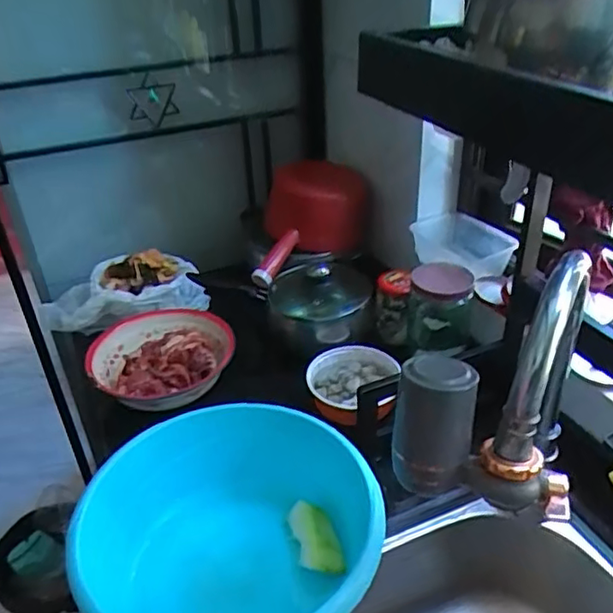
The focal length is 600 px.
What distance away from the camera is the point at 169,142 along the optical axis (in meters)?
1.259

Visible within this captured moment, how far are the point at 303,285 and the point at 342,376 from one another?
17.1 centimetres

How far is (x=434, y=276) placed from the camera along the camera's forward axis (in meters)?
0.902

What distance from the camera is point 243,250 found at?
4.144 ft

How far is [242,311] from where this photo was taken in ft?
3.679

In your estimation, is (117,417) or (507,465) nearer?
(507,465)

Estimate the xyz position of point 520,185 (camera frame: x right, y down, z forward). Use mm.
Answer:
(287, -163, 803)

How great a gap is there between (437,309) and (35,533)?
1065mm

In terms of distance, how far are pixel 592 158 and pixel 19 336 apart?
229.4cm

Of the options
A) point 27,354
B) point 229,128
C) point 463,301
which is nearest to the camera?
point 463,301

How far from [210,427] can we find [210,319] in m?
0.296

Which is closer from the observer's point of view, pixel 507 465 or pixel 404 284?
pixel 507 465

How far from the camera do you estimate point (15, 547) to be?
133.4cm

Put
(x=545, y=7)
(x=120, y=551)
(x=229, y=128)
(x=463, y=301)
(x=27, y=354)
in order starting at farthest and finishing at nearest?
(x=27, y=354)
(x=229, y=128)
(x=463, y=301)
(x=120, y=551)
(x=545, y=7)

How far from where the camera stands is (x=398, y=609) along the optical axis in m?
0.812

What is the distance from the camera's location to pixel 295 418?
0.740 m

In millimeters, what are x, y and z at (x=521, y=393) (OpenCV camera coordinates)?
(167, 67, 463)

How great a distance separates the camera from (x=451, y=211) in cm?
105.4

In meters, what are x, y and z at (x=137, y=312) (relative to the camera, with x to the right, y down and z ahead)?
(-0.306, 0.012, 1.083)

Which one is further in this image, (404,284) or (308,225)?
(308,225)

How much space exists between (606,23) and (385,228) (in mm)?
663

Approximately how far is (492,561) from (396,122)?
68.9cm

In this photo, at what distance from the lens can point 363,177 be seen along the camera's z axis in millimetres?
1126
